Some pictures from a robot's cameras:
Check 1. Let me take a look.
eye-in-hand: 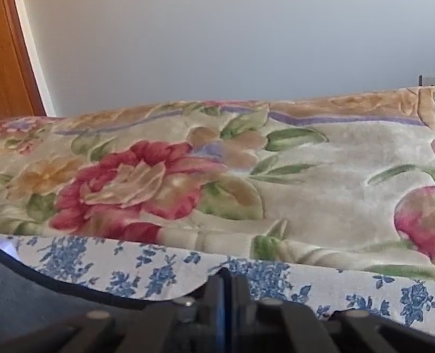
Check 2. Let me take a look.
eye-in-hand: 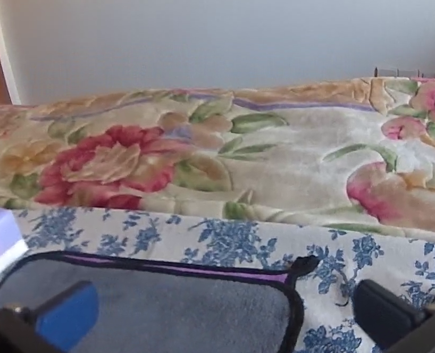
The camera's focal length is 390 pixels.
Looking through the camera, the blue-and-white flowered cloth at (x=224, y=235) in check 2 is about 40.1 cm away.
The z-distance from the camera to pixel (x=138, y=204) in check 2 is 49.4 cm.
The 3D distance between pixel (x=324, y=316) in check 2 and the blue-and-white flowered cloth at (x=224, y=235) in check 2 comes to 14.2 cm.
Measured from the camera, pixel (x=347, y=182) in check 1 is 48.4 cm away.
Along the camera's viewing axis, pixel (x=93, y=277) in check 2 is 36.2 cm out.
